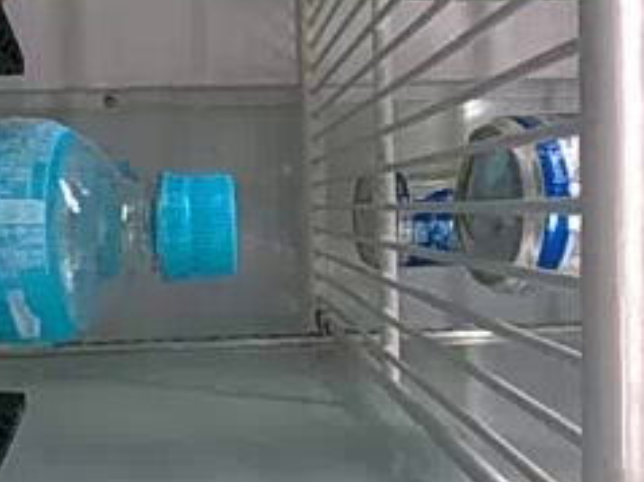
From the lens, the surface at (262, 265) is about 44.6 cm away.
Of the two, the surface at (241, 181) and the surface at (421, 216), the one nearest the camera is the surface at (421, 216).
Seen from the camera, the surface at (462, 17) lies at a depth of 45.5 cm.
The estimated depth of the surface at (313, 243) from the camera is 43.8 cm.
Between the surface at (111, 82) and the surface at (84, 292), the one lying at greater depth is the surface at (111, 82).
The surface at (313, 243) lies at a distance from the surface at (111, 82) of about 19.2 cm.
